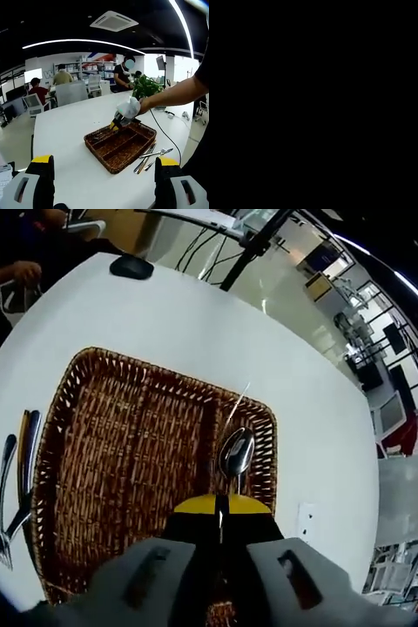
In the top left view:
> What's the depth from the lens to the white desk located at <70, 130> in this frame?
About 23.0 in from the camera.
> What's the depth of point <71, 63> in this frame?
About 186.0 in from the camera.
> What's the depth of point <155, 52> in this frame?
About 173.3 in from the camera.
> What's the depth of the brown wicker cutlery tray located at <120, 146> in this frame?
About 15.9 in from the camera.
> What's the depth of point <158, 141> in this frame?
About 17.4 in from the camera.
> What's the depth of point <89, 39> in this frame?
About 123.8 in from the camera.
